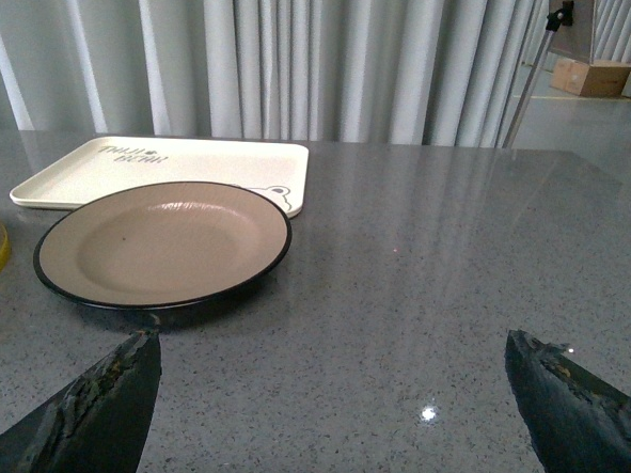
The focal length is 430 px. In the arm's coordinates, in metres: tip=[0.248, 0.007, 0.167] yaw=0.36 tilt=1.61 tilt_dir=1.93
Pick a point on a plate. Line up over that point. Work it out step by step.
Plate: pixel (162, 246)
Spot straight below the gripper: below the image
Offset right in the image ~ -0.136 m
Offset up in the image ~ 0.292 m
Image right, in the arm's axes = (cos(yaw), sin(yaw)) = (cos(0.36), sin(0.36)) = (0.936, 0.352)
Image up, in the arm's axes = (-sin(yaw), cos(yaw)) = (-0.352, 0.936)
Move = offset right * image right + offset up * image up = -0.136 * (0.936, 0.352) + 0.292 * (-0.352, 0.936) = (-0.230, 0.225) m
Target = tip + move = (0.248, 0.007) + (-0.230, 0.225) = (0.018, 0.232) m
Length of the move = sqrt((-0.230)**2 + 0.225**2) = 0.322 m
Lined up already (within 0.02 m)? 0.322 >= 0.02, so no
